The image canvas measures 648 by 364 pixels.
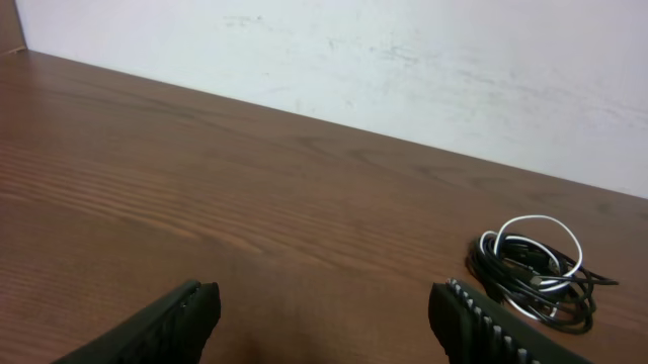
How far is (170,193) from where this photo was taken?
1.173 ft

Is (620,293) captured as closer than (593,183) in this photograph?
Yes

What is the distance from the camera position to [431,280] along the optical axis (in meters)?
0.338

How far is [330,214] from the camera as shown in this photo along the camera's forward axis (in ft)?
1.278

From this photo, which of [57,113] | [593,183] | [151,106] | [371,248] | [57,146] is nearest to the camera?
[371,248]

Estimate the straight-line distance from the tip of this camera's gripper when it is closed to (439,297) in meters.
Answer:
0.035

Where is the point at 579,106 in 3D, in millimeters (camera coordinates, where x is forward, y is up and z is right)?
(569, 133, 442)

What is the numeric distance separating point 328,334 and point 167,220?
0.190m

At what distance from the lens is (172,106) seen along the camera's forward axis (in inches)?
20.70

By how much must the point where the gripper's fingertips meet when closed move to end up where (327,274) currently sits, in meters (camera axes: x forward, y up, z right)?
(0.218, -0.054, 0.002)

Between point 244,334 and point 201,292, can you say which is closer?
point 201,292

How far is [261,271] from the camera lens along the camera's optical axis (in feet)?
0.983

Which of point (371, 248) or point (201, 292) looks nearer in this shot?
point (201, 292)

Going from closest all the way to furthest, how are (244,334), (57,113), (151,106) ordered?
(244,334) < (57,113) < (151,106)

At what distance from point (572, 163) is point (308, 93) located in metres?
0.522

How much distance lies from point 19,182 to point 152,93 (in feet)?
0.898

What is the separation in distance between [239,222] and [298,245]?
0.066 meters

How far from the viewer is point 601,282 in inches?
14.21

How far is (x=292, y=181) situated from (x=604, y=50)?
0.542m

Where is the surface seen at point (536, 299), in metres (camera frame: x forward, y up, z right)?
(0.322, -0.116, 0.207)

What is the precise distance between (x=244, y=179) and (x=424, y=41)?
366mm

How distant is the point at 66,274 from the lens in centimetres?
25.4

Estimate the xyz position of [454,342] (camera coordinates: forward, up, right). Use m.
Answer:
(0.090, -0.044, 0.035)

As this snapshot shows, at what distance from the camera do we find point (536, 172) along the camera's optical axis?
638mm

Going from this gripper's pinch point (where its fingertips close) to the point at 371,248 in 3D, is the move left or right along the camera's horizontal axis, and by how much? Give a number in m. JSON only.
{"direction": "right", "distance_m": 0.049}

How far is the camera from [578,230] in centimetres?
49.2

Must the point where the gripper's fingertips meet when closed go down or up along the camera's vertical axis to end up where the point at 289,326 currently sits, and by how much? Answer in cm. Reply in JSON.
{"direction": "down", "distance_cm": 8.1}
